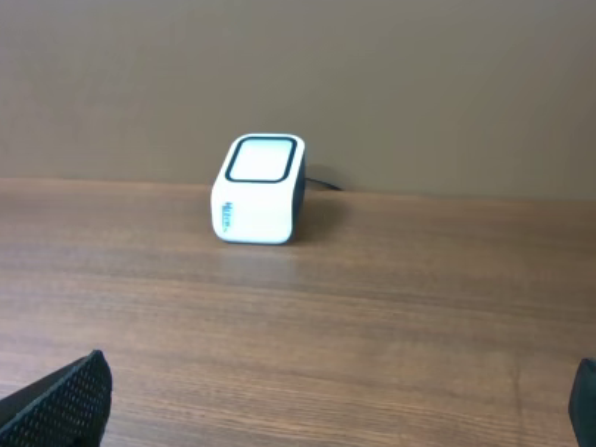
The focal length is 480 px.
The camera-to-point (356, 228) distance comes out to 54.7 cm.
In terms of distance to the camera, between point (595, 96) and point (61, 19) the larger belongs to point (61, 19).
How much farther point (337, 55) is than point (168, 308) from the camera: 12.3 cm.
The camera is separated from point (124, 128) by 68.5 cm.
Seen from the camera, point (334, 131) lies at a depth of 61.0 cm.
